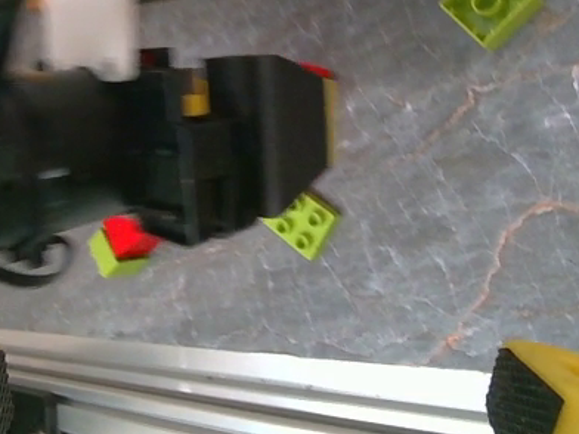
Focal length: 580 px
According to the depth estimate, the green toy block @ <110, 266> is 0.414 metres from the camera.
